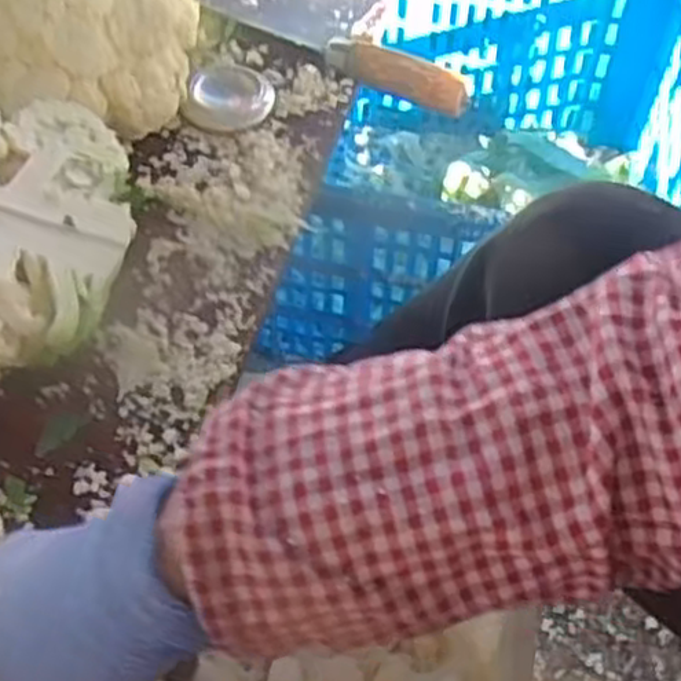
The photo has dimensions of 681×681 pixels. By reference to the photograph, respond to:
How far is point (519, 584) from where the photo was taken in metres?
0.315

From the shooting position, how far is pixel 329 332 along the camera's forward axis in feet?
2.864

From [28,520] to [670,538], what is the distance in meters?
0.299

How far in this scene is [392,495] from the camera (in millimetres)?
301

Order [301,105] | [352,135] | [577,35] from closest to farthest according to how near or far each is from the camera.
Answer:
[301,105] < [577,35] < [352,135]

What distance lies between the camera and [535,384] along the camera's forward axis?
309mm

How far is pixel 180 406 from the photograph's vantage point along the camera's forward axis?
0.499 m

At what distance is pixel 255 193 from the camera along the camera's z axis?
57.9cm

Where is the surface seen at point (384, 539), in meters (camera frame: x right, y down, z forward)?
(0.014, 0.062, 0.301)

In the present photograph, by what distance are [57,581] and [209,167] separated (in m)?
0.326

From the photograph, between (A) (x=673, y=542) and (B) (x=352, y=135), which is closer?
(A) (x=673, y=542)

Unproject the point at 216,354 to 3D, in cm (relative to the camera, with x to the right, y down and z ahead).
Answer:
(-6.7, 0.7, 51.7)

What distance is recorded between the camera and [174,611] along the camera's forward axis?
312 millimetres

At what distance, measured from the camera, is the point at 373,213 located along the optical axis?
0.692m

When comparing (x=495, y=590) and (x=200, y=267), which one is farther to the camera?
(x=200, y=267)

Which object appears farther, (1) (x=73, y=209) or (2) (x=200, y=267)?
(2) (x=200, y=267)

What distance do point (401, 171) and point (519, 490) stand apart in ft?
2.543

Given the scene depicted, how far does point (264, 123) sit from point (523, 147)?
42.6 centimetres

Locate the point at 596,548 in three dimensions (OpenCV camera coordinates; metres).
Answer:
(0.080, 0.065, 0.302)

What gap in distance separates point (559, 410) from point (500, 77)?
0.756 metres

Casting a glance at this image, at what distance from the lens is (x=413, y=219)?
69.4cm

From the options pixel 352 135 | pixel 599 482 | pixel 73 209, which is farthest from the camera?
pixel 352 135

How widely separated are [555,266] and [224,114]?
0.239m
